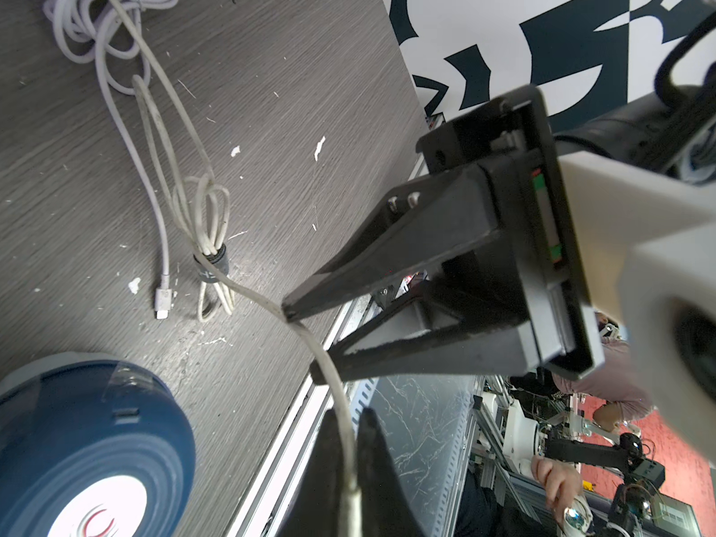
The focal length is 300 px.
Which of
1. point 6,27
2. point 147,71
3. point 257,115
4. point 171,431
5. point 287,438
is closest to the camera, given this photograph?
point 171,431

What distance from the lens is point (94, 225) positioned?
7.55 inches

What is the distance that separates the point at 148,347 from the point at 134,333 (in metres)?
0.01

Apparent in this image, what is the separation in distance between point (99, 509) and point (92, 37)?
25.3cm

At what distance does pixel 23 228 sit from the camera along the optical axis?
16.7 centimetres

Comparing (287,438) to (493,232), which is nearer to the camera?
(493,232)

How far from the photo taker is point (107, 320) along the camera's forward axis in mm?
198

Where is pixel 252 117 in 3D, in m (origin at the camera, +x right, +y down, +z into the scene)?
(-0.103, -0.138, 0.283)

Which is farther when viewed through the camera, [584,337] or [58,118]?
[58,118]

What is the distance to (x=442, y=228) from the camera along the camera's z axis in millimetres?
90

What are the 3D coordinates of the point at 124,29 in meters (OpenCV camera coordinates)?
(-0.168, -0.161, 0.202)

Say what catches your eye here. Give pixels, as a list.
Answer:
- thin white charging cable (210,223)

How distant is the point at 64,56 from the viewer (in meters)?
0.18

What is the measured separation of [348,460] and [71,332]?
0.695 feet

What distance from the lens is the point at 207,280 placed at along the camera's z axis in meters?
0.24

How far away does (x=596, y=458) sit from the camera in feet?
2.52

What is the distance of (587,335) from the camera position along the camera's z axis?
109 mm

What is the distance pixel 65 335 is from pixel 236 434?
0.514 ft
